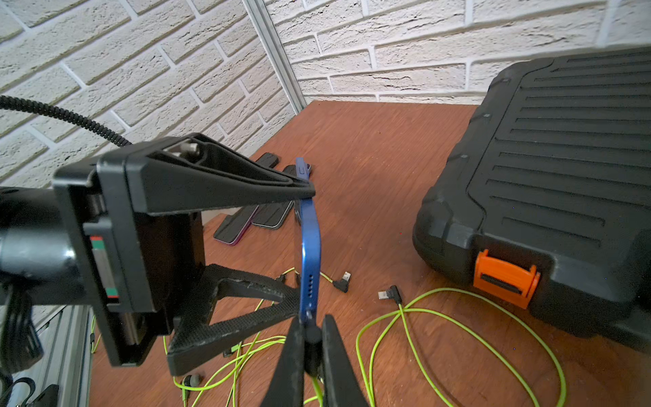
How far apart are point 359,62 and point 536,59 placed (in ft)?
1.022

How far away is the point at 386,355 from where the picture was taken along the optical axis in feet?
0.680

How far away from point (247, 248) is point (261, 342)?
0.486 ft

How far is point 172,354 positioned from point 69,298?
0.179 ft

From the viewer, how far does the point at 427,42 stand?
384 mm

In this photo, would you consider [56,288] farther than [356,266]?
No

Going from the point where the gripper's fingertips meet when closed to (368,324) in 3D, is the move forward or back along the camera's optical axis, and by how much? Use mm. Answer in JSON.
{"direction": "forward", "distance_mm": 132}

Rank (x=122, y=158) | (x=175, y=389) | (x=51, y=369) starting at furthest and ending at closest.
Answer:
(x=51, y=369)
(x=175, y=389)
(x=122, y=158)

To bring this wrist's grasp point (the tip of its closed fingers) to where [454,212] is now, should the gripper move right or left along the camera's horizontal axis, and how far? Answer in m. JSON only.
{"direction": "right", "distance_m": 0.114}

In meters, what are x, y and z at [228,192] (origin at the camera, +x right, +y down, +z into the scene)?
(-0.042, -0.003, 0.111)

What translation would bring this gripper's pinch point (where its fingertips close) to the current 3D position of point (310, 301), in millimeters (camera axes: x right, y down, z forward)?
(-3, -10, 4)

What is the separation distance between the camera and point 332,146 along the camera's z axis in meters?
0.484

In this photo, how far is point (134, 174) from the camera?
91 mm

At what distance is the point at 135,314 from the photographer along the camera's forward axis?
124 millimetres

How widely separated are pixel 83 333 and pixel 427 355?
567 mm

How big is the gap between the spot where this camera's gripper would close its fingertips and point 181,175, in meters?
0.084

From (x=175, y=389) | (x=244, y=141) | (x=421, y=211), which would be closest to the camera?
(x=421, y=211)

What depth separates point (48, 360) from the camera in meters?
0.392

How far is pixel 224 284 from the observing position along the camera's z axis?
0.550 ft

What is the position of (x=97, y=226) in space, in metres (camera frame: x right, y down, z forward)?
(-0.089, 0.010, 0.093)

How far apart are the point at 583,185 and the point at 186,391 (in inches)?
16.06

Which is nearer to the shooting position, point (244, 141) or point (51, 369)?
point (51, 369)

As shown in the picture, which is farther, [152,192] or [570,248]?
[570,248]

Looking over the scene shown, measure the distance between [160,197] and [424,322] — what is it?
230mm

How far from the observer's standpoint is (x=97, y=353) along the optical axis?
0.367 metres

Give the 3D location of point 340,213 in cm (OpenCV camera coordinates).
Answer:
(3.9, 1.9, 34.7)

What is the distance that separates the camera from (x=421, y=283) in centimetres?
23.4
